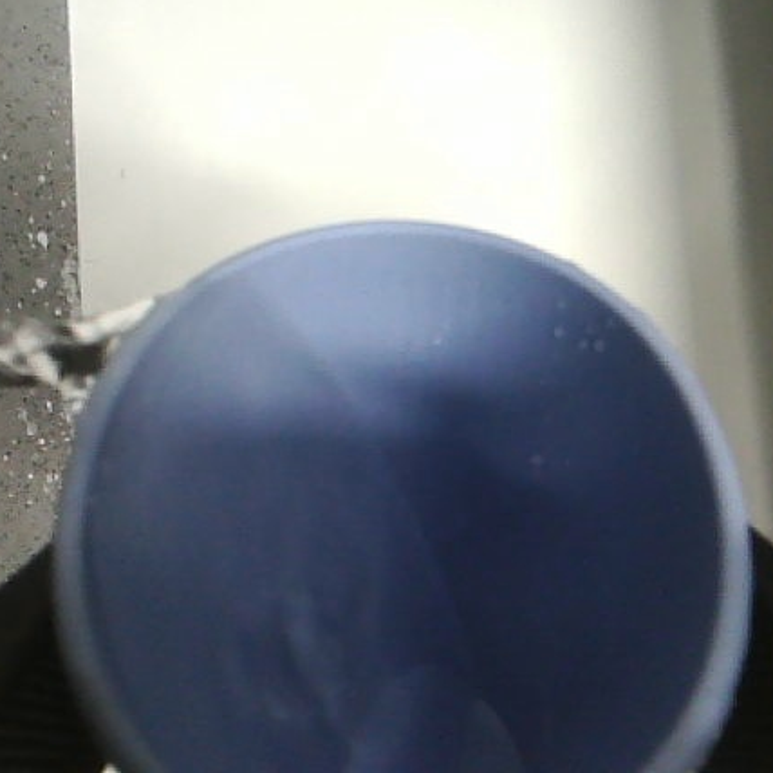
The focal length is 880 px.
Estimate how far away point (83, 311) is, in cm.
39.0
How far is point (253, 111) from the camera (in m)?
0.356
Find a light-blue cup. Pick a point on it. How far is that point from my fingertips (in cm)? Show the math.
Where the fingertips would meet: pixel (407, 560), depth ≈ 11.7 cm
Light-blue cup: pixel (405, 515), depth ≈ 16.1 cm
Ahead = object depth − fingertip depth = 16.1 − 11.7 = 4.4 cm
Right of the fingertips ≈ 0.0 cm
Down from the fingertips ≈ 0.4 cm
Straight-line distance = √(ahead² + right² + down²) = √(4.4² + 0.0² + 0.4²) = 4.4 cm
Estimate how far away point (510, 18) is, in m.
0.315
